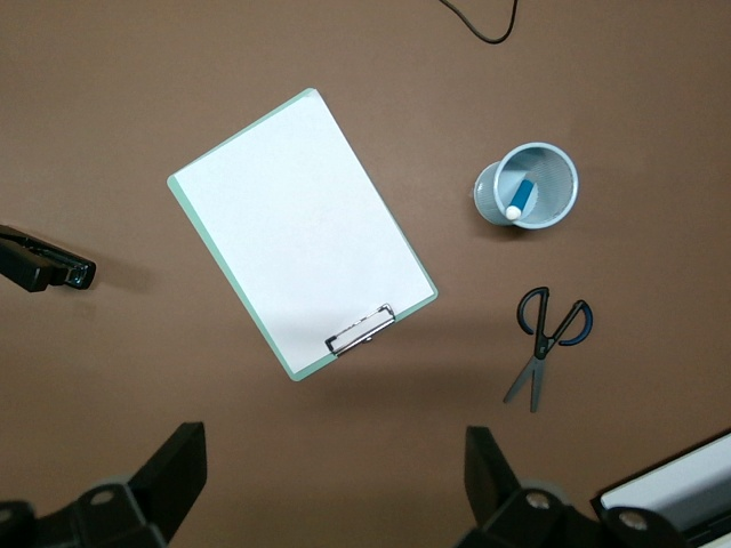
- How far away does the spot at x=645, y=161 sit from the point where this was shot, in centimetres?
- 55.3 centimetres.
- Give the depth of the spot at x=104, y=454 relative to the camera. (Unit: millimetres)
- 585 millimetres.
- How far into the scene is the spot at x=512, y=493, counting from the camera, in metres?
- 0.111 metres.
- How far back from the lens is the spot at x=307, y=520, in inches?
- 23.2 inches.
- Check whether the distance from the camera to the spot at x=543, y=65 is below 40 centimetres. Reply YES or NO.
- NO.
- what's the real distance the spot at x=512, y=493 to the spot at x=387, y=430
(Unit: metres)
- 0.492 metres.
